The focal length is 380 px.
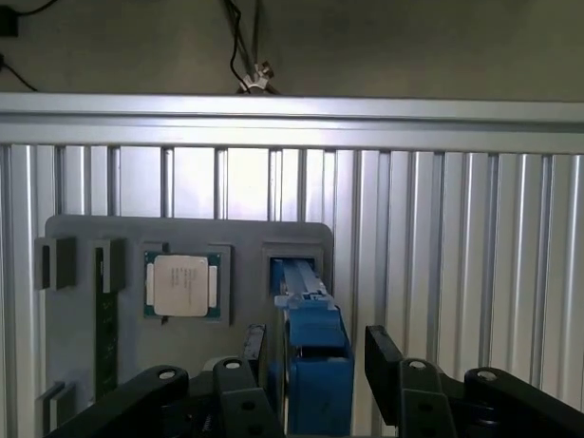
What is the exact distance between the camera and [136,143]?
267mm

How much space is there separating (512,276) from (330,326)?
224mm

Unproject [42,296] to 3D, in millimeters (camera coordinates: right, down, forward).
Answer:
(-184, 57, 271)

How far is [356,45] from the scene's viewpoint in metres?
1.08

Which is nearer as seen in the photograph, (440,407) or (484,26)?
(440,407)

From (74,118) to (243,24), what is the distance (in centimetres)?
94.2

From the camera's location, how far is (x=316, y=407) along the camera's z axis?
0.11 meters

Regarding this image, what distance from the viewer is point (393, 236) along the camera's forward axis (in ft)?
0.90

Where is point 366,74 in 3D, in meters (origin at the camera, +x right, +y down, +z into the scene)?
(0.214, -0.417, 1.081)

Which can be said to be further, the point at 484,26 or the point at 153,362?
the point at 484,26

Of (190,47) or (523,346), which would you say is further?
(190,47)

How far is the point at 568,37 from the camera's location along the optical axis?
3.630ft

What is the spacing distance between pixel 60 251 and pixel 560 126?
364mm

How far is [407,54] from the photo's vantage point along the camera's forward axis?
1084mm

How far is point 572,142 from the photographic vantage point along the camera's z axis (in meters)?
0.27

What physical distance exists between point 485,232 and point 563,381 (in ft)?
0.42

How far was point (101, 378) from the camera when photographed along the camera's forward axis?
0.25m
